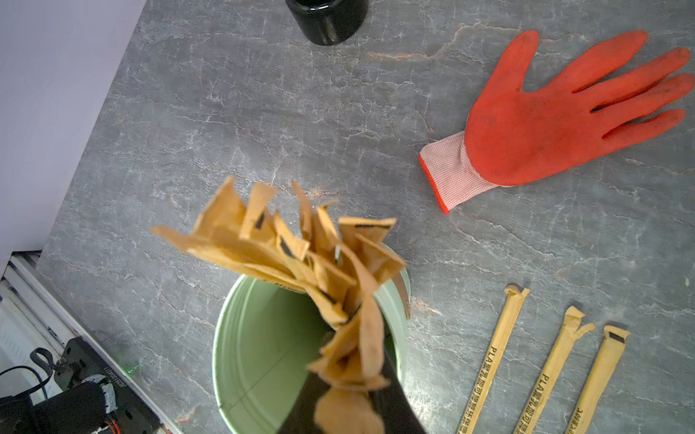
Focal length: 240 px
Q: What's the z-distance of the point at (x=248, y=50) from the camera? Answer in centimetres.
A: Seen from the camera, the point at (x=248, y=50) lies at a depth of 33.6 cm.
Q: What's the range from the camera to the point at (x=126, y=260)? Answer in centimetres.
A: From where the picture was taken, the point at (x=126, y=260) is about 36.6 cm away.
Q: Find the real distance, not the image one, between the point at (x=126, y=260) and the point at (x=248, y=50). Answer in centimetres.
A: The point at (x=126, y=260) and the point at (x=248, y=50) sit about 34.0 cm from each other.
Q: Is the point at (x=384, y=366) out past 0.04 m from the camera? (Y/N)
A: Y
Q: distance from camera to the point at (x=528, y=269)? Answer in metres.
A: The range from the camera to the point at (x=528, y=269) is 0.233 m.
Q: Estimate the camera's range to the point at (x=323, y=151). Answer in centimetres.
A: The z-distance from the camera to the point at (x=323, y=151) is 29.6 cm.
